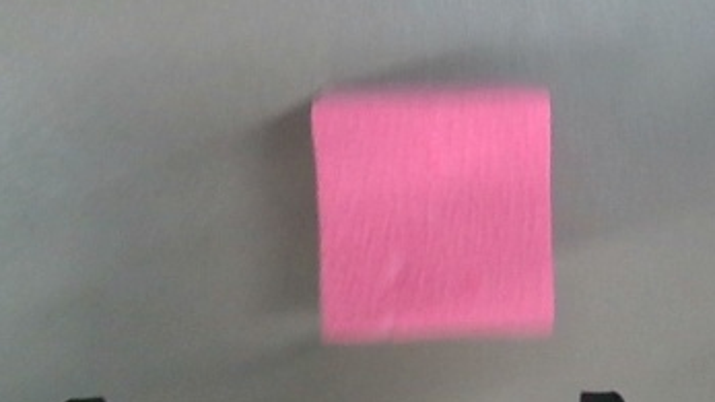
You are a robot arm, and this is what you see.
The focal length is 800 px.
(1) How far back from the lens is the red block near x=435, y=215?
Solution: Approximately 19.9 centimeters.
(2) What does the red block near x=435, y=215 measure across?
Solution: Approximately 5.8 centimeters.
